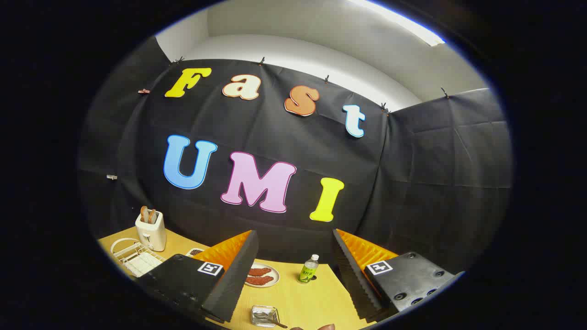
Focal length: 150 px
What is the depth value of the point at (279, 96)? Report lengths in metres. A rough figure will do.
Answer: The depth is 0.78 metres.
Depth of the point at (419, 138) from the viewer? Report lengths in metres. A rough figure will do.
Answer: Its depth is about 0.73 metres.
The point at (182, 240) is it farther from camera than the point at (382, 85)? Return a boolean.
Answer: False
